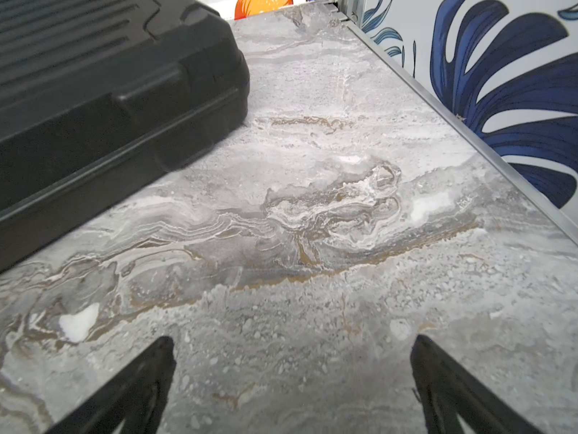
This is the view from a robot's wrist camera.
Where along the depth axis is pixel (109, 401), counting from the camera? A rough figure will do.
About 0.06 m
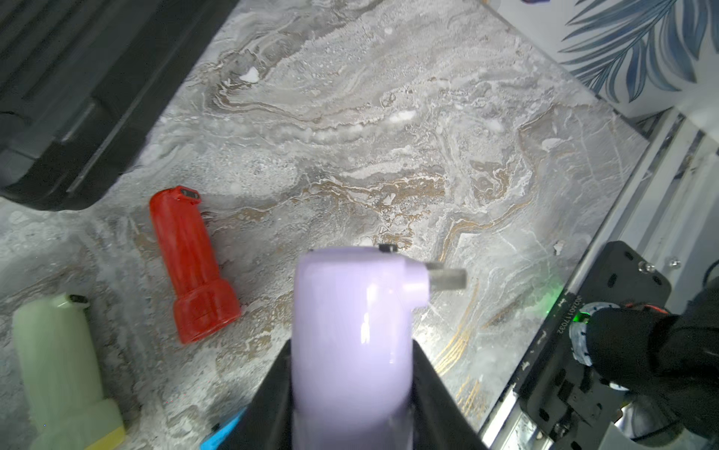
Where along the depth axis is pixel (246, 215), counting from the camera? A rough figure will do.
About 0.25 m
